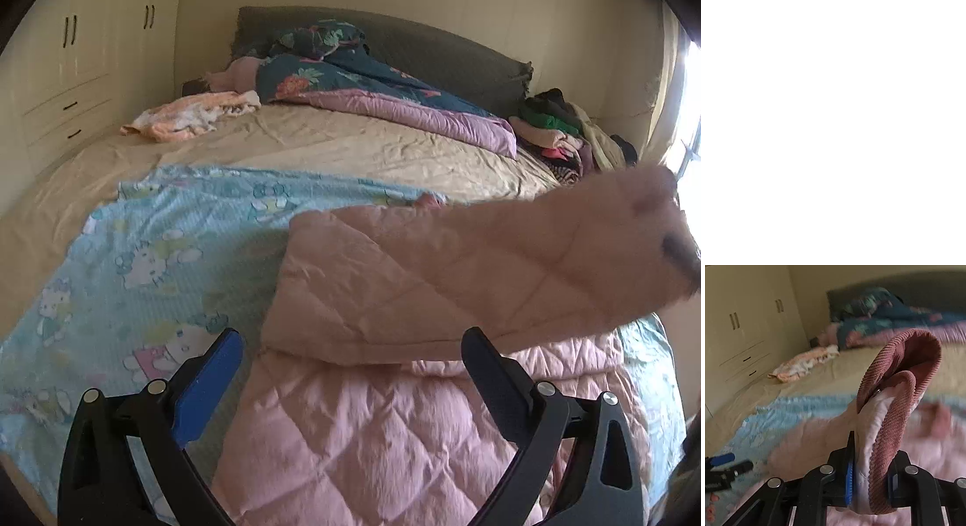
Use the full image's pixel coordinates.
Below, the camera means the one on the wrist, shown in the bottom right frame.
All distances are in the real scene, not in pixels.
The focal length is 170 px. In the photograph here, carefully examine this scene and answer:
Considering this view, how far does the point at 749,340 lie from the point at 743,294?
25.96 inches

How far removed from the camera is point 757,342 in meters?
2.107

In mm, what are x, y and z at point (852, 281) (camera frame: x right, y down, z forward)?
(153, -1493, 1884)

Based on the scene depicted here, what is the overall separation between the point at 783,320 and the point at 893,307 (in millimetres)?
1800

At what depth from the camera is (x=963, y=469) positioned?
0.206 m

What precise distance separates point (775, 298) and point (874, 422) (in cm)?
274.5

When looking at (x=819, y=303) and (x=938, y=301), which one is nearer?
(x=938, y=301)

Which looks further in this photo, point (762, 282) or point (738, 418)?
point (762, 282)

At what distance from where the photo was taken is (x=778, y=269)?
2092mm

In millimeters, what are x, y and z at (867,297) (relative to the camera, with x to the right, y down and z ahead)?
(235, -814, 1234)

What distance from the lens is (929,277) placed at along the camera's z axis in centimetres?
123.9

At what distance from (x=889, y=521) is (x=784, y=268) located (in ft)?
10.439

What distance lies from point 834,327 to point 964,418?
1.371 meters

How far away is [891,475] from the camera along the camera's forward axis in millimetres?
74

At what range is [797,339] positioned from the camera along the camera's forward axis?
8.816 ft

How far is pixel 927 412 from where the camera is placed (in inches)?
15.50

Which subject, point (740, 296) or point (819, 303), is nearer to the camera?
point (740, 296)

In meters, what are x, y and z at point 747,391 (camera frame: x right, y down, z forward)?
(-0.677, -0.028, 1.168)

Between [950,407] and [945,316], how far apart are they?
91.1 cm

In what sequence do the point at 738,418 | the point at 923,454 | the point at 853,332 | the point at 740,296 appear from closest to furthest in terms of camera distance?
the point at 923,454 → the point at 738,418 → the point at 853,332 → the point at 740,296

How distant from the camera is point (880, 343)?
110.9cm

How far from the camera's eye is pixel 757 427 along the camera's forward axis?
2.142ft

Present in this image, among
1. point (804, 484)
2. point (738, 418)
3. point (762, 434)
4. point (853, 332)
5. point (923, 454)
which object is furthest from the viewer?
point (853, 332)
